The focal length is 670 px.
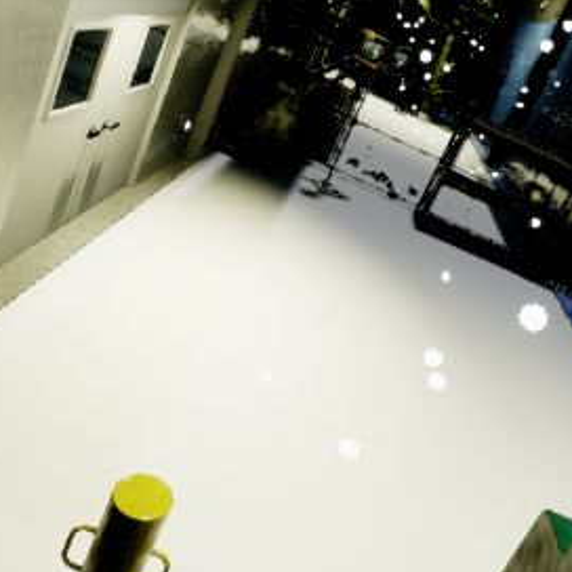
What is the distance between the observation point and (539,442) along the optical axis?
22.0 feet

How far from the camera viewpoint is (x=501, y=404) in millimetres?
7126

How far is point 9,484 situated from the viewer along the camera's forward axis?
415 centimetres

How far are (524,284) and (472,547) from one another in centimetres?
715

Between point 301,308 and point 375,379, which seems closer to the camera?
point 375,379

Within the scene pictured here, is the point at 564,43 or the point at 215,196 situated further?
the point at 564,43

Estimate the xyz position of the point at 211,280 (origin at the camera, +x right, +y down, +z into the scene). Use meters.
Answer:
(-0.72, -0.08, 7.13)

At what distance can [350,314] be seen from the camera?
7.65 meters

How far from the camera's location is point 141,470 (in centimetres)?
457

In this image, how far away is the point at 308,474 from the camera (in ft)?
16.6

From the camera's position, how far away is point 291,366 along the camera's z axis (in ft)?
20.5

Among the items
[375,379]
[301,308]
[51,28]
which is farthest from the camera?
[301,308]

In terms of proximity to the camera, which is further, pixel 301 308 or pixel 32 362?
pixel 301 308

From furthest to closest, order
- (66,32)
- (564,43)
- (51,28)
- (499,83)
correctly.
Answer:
(499,83) > (564,43) > (66,32) > (51,28)

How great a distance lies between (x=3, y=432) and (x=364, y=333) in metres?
3.90

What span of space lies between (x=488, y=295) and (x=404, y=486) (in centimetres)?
540

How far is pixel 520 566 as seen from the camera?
12.5 feet

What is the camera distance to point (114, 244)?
277 inches

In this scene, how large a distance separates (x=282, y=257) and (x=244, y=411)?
3.20 meters

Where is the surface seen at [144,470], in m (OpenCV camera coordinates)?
(-0.86, 1.14, 4.58)

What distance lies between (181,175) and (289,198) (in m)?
1.74

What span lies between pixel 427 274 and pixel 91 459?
6391 millimetres

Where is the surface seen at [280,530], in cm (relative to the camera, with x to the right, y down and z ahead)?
(0, 155, 451)
